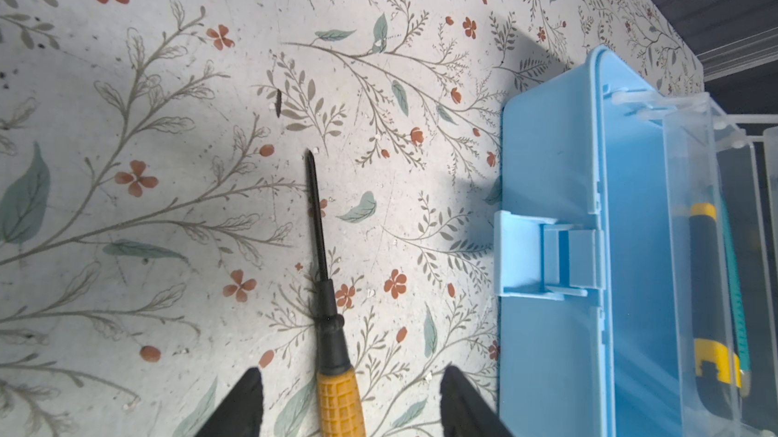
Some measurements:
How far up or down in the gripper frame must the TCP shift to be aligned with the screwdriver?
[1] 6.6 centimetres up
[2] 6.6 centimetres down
2
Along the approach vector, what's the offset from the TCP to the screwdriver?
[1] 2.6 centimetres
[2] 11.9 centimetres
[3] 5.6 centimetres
1
